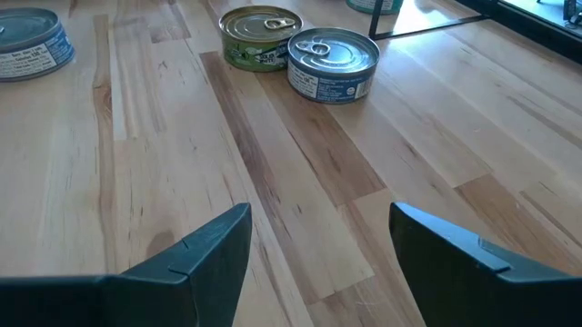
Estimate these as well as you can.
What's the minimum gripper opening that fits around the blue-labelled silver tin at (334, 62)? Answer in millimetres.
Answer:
about 80 millimetres
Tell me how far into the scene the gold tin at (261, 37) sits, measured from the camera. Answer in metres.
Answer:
about 0.286 metres
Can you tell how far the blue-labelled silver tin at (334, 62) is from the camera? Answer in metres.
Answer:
about 0.265 metres
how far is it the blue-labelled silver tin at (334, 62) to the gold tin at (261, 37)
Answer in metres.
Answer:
about 0.078 metres
